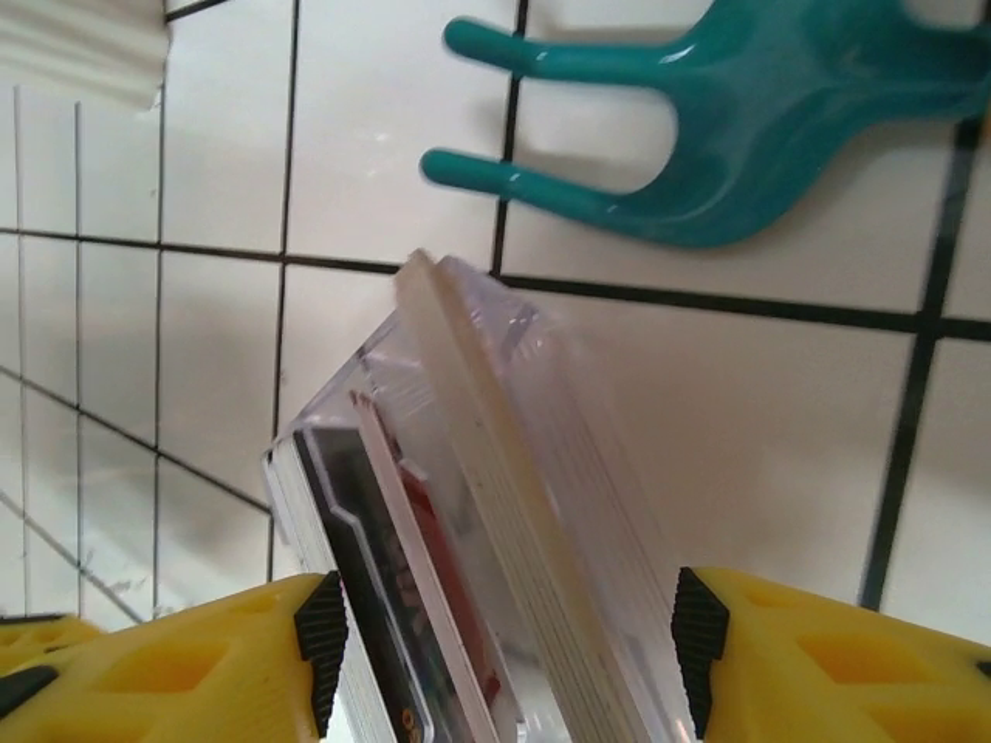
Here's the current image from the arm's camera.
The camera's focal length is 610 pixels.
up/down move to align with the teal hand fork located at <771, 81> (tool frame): Up by 7.1 centimetres.
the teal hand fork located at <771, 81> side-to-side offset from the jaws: Right by 5.1 centimetres.
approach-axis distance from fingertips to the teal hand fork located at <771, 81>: 6.2 centimetres.
